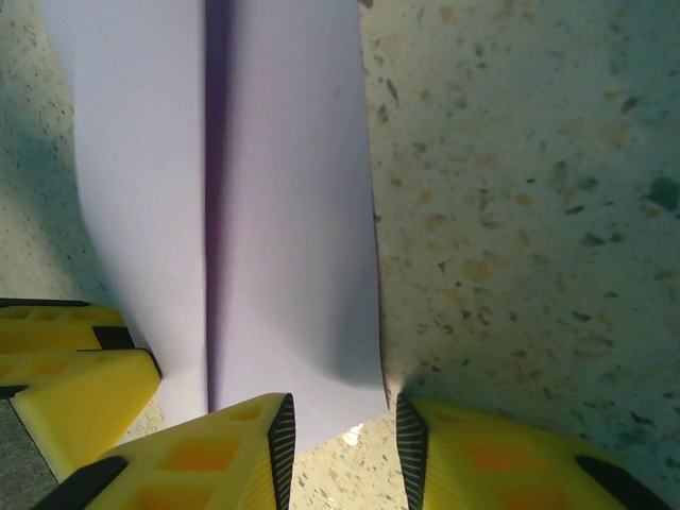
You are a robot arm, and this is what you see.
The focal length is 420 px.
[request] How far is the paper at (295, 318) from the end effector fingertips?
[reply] 26 mm
